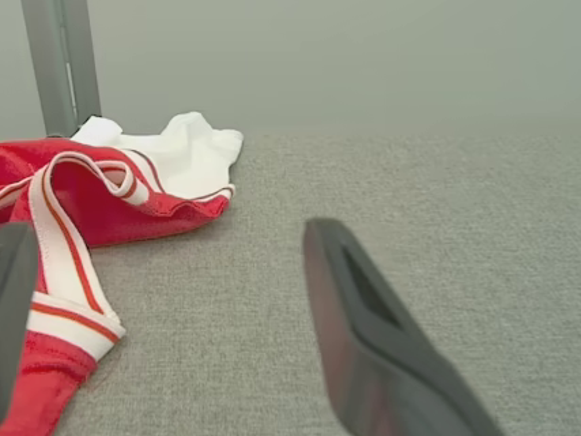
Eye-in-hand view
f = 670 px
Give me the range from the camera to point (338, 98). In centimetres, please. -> 81.6 cm.
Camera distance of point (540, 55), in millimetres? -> Maybe 813 mm.
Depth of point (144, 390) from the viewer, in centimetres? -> Approximately 26.0 cm.
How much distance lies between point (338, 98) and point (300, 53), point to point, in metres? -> Best guess: 0.073 m.
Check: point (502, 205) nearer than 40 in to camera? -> yes
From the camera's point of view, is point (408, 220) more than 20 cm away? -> yes
